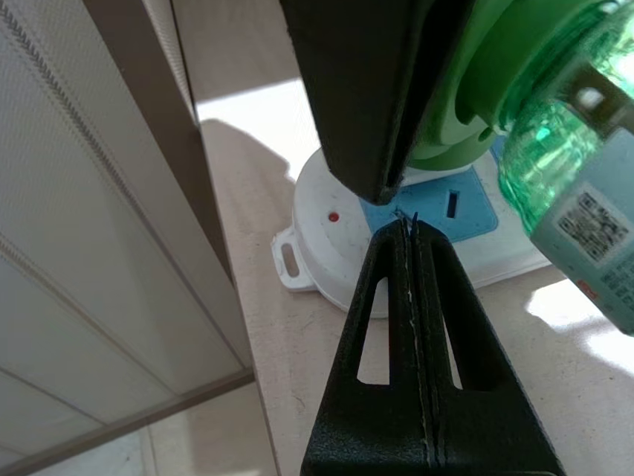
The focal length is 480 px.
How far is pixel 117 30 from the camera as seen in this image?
0.182 metres

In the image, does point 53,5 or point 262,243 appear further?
point 53,5

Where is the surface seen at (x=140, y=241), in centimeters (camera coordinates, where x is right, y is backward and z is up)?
(-18.4, -53.7, -0.4)

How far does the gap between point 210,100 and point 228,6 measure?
0.076m

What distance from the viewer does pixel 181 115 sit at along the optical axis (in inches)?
8.77

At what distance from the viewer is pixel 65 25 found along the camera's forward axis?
355 mm

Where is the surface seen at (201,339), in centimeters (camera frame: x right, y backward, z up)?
(-16.6, -73.3, -15.0)

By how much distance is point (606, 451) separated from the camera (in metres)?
0.123

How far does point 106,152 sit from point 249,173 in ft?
0.909

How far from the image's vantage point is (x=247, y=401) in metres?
0.885

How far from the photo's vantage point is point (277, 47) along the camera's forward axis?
0.258 metres

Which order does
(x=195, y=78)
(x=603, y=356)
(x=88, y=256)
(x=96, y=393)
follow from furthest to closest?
(x=96, y=393) > (x=88, y=256) > (x=195, y=78) > (x=603, y=356)

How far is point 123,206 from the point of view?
0.493 meters

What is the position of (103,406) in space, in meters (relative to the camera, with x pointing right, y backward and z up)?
(-0.324, -0.776, -0.259)

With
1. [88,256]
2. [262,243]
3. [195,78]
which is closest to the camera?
[262,243]

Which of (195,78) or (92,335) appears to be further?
(92,335)

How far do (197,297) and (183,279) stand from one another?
0.151ft

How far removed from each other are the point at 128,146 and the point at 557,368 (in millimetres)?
402

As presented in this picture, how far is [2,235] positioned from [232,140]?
1.151 feet

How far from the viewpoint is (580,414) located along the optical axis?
129 mm

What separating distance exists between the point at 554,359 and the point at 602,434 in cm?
2.3

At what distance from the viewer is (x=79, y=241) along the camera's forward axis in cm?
50.8

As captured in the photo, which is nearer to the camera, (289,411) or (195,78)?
(289,411)
